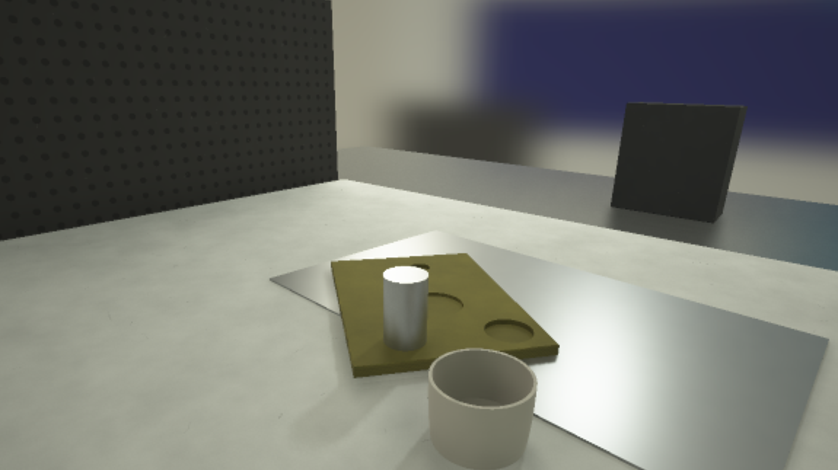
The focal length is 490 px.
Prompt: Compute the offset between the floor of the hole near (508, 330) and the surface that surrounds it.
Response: Roughly 0.004 m.

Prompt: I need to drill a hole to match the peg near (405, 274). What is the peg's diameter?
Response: Roughly 0.030 m.

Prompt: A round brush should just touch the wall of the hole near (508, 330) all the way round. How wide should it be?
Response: Roughly 0.037 m.

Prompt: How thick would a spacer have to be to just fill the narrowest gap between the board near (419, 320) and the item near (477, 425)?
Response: Roughly 0.039 m.

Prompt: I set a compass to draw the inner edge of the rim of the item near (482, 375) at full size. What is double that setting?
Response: Roughly 0.052 m.

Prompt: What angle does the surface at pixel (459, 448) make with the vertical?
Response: Roughly 5°.

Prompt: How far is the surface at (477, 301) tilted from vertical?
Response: Roughly 90°.

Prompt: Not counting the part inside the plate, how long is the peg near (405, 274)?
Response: Roughly 0.050 m.

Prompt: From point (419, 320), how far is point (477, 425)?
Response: Roughly 0.106 m.

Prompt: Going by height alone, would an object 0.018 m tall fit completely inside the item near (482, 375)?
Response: Yes.

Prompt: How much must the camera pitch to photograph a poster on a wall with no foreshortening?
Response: Roughly 17°.

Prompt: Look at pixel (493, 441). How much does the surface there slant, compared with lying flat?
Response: Roughly 87°.

